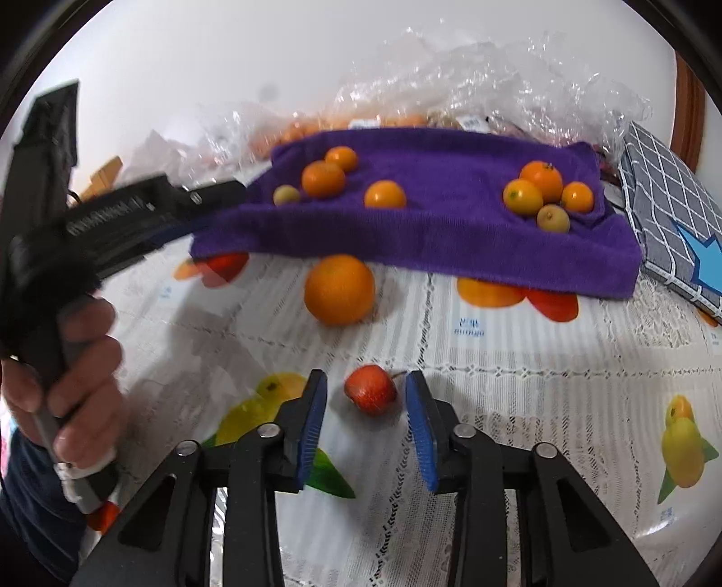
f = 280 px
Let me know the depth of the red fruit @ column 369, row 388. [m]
Estimated at 0.113 metres.
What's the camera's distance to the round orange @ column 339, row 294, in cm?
Maybe 14.5 centimetres.
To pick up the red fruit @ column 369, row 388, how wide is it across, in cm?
About 2.2 centimetres.
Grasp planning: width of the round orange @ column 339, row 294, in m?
Around 0.038 metres, I'd say.
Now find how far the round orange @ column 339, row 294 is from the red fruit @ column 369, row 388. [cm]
The distance is about 5.4 centimetres.
